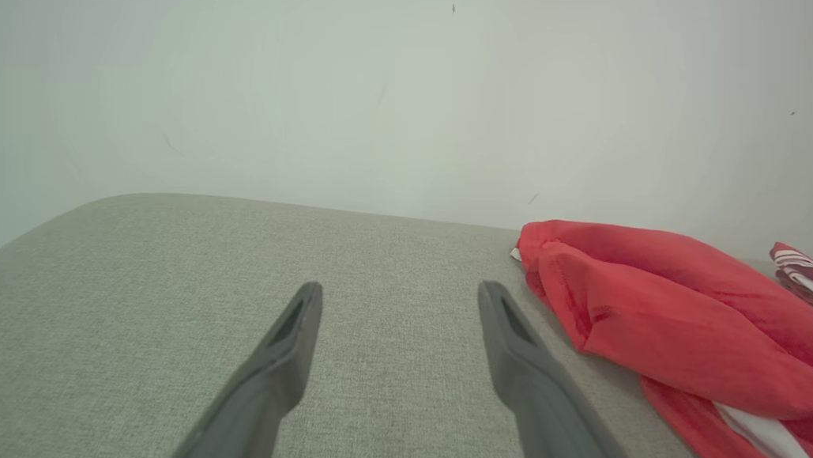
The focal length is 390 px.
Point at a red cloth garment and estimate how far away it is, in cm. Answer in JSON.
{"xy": [664, 307], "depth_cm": 23.3}
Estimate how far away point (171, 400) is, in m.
0.209
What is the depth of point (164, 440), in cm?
19.2
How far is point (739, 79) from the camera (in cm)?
54.9
